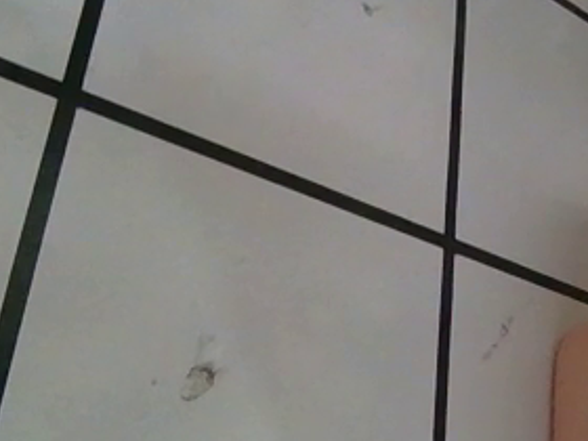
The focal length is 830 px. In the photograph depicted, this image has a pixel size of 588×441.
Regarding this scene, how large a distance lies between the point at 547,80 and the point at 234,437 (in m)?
0.153

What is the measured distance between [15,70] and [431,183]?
4.10 inches

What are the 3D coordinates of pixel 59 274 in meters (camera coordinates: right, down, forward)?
(-0.042, 0.010, 0.154)

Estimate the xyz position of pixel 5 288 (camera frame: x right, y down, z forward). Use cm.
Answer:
(-5.0, 1.2, 14.8)

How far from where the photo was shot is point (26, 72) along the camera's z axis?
161 mm

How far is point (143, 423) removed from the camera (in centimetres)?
15.5

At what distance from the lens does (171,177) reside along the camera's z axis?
0.564 ft

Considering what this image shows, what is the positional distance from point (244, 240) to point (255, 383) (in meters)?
0.030

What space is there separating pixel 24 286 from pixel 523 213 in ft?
0.454

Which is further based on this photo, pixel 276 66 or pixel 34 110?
pixel 276 66

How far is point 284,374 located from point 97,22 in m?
0.082

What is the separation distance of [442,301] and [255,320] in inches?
2.11

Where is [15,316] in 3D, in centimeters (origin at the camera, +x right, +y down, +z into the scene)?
(-4.8, 1.7, 14.8)

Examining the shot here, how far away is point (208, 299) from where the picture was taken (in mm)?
169

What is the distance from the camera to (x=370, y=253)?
19.5 centimetres

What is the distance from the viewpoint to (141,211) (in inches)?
6.55

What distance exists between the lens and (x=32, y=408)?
0.145 meters

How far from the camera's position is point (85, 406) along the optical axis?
14.9 centimetres

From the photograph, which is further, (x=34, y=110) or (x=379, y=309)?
(x=379, y=309)

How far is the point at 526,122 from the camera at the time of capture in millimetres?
241
